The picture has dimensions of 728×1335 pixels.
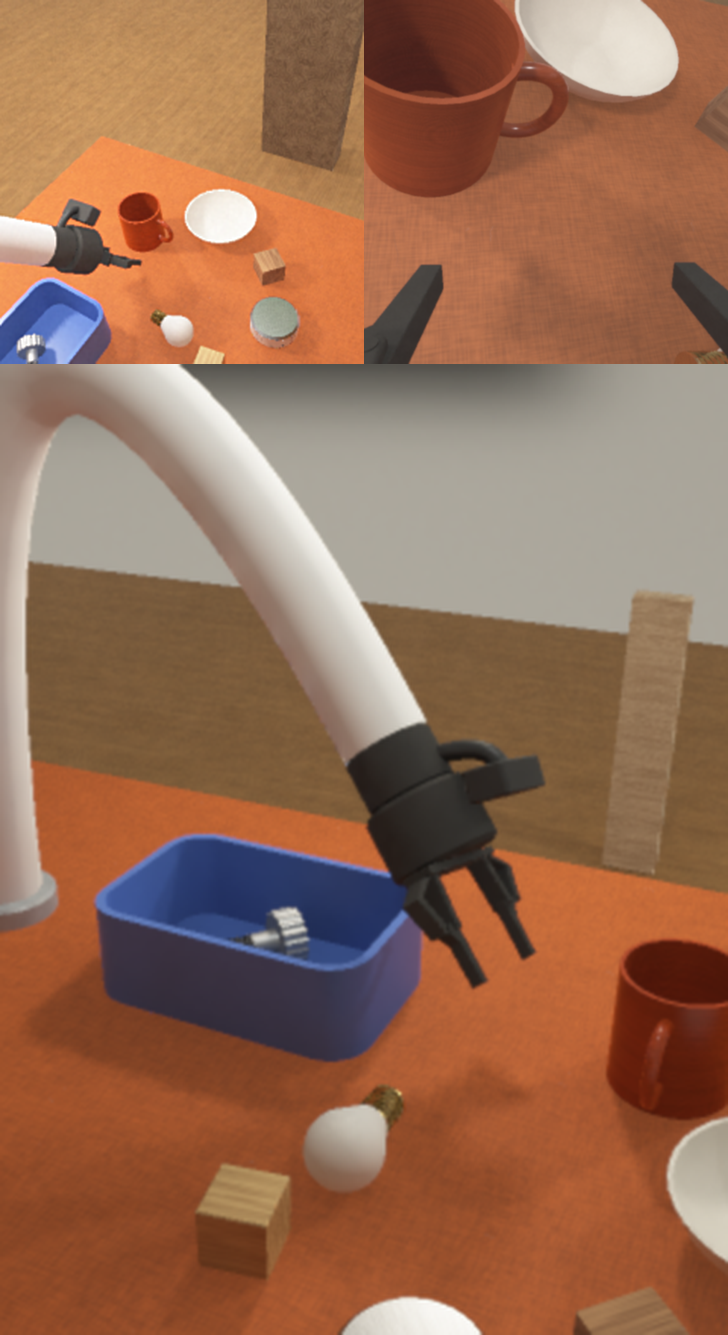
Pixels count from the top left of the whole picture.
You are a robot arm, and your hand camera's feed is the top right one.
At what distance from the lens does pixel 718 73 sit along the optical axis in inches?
14.61

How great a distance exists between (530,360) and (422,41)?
200 mm

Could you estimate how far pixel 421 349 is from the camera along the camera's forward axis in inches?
6.44

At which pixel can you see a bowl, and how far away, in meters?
(600, 46), 0.321 meters

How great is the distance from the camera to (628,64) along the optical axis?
0.314m

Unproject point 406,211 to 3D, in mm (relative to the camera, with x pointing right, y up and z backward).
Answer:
(-86, -18, -193)

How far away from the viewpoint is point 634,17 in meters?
0.317

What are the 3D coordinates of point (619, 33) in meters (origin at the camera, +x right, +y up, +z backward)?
(0.073, 0.149, -0.323)

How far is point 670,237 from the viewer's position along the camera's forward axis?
0.246 meters

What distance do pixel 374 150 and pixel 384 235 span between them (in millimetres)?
52

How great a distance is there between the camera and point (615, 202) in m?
0.245

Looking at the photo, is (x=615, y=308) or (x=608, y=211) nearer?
(x=615, y=308)

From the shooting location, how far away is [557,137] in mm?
257

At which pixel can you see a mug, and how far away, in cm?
(438, 67), 21.6 cm

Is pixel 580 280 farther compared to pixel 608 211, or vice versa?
pixel 608 211

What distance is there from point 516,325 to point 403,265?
73 millimetres

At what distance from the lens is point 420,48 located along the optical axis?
198mm

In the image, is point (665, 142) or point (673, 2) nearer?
point (665, 142)

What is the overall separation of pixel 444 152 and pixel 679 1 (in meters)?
0.411
